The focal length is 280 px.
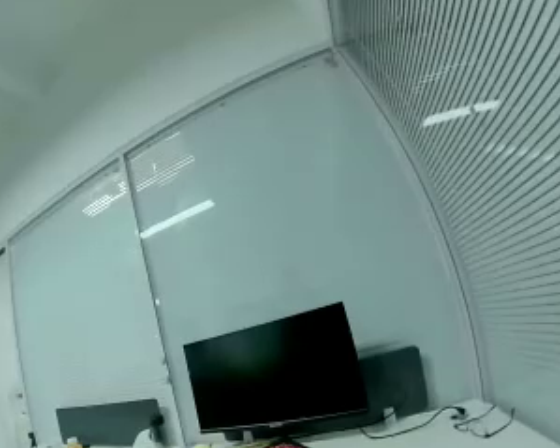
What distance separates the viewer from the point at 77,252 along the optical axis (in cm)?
136.2

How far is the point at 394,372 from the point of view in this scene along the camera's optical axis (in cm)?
94.2

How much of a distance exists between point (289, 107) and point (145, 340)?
4.167 ft

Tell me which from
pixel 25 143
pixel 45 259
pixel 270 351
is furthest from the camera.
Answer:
pixel 25 143

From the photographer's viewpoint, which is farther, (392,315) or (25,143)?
(25,143)

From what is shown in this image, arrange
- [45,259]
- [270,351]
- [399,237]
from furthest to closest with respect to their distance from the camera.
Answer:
1. [45,259]
2. [399,237]
3. [270,351]

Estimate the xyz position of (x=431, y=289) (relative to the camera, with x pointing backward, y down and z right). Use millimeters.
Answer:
(-1048, 203, 561)

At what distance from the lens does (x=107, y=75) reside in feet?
5.787

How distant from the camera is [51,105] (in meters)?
1.847

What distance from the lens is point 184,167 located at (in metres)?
1.382

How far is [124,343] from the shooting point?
1.138 metres

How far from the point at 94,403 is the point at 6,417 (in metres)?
1.147

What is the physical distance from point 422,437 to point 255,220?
97.9 cm

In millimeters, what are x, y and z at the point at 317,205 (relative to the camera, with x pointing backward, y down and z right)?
(-1209, -74, 147)

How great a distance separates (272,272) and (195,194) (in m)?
0.520

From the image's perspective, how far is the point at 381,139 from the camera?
4.119 ft

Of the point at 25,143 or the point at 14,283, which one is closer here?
the point at 14,283

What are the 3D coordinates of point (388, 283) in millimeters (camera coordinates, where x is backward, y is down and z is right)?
(-1075, 199, 404)

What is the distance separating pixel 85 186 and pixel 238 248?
1.086 m

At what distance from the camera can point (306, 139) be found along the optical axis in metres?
1.309

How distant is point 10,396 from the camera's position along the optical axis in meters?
1.148

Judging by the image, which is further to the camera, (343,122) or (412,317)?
(343,122)

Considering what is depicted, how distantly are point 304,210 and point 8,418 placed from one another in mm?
2509
